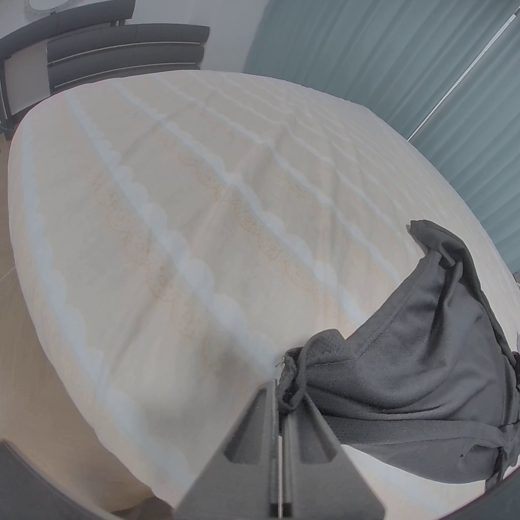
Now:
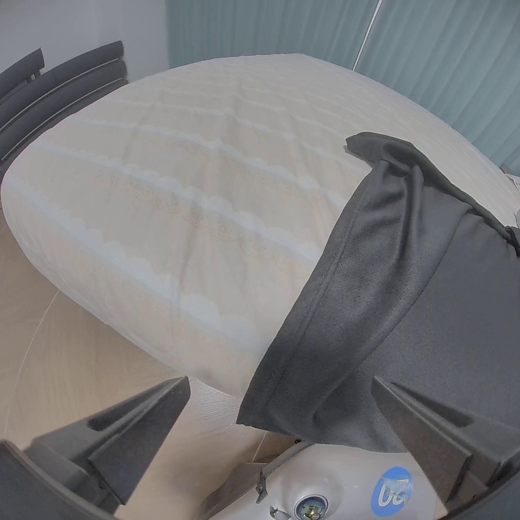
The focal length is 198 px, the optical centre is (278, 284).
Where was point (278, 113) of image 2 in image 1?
[322, 165]
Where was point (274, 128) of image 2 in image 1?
[311, 182]
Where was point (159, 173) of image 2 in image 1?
[149, 194]
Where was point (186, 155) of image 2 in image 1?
[192, 181]
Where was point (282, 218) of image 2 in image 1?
[274, 321]
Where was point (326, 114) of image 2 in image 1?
[372, 183]
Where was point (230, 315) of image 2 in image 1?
[161, 438]
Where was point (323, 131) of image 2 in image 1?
[364, 204]
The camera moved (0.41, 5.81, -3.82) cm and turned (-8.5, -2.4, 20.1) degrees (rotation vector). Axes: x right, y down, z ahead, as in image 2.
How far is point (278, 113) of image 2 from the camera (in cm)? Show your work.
Same point in image 1: (322, 165)
Lens distortion: too large to triangulate
Depth by eye ≈ 23.9 cm
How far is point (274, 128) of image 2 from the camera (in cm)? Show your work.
Same point in image 1: (311, 182)
Lens distortion: too large to triangulate
Depth by eye ≈ 21.8 cm
